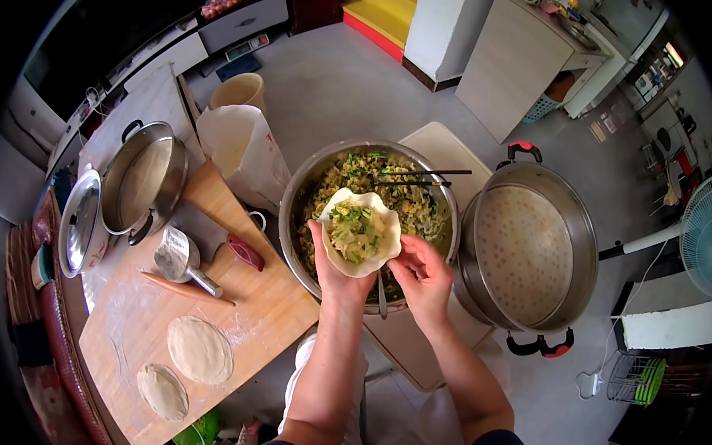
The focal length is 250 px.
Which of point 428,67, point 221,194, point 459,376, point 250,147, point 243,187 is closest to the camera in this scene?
point 459,376

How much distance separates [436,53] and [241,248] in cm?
122.6

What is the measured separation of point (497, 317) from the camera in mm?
395

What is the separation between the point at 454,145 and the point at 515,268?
1.166ft

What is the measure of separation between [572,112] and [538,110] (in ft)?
2.109

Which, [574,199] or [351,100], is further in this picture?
[351,100]

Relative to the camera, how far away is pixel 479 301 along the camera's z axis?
0.399 metres

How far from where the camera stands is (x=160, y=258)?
45.7 centimetres

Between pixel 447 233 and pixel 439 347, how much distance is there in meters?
0.227

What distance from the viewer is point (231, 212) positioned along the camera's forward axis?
0.512 metres

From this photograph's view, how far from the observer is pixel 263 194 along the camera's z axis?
74.9 centimetres

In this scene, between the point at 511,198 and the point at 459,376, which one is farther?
the point at 511,198

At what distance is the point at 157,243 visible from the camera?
0.491 m

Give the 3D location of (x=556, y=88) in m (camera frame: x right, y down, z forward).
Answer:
(1.037, -0.723, 0.823)

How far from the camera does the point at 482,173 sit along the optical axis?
22.58 inches

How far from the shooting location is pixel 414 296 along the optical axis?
0.310m

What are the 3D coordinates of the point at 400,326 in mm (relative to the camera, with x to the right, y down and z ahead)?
(92, 214, 475)

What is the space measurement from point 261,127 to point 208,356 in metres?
0.582

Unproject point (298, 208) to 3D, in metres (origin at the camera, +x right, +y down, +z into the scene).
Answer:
(-0.111, -0.028, 0.466)

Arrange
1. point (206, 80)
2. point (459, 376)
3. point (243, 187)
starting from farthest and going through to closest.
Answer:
point (206, 80)
point (243, 187)
point (459, 376)

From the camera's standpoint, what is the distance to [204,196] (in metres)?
0.522

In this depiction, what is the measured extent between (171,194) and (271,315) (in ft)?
1.341
